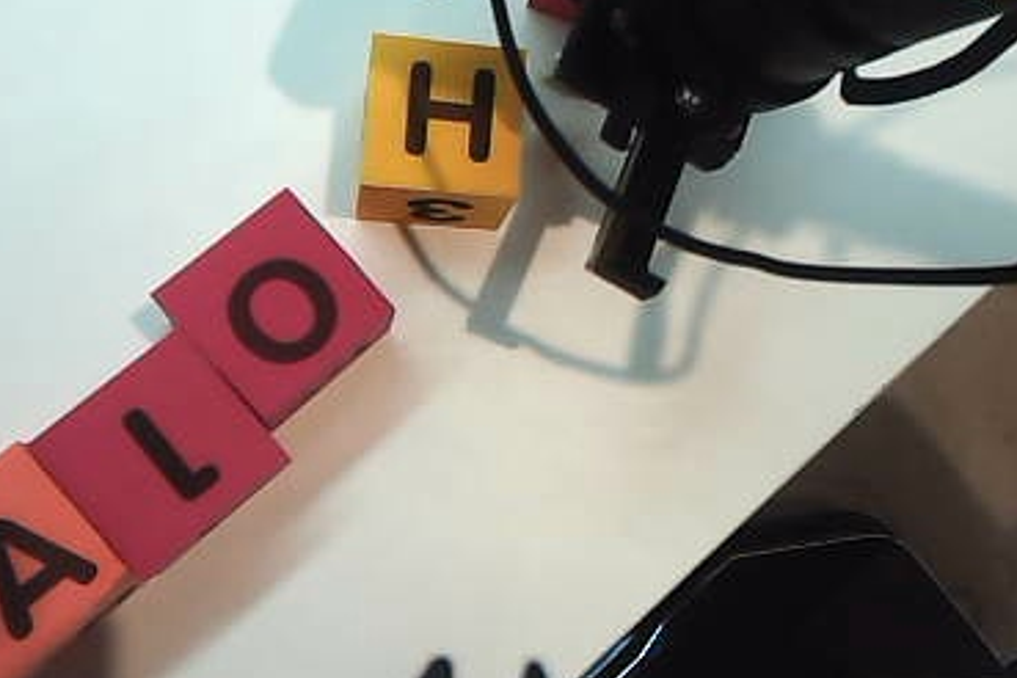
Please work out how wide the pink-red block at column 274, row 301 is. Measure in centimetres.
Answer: 5.0
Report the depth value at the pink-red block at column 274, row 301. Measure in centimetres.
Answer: 37.5
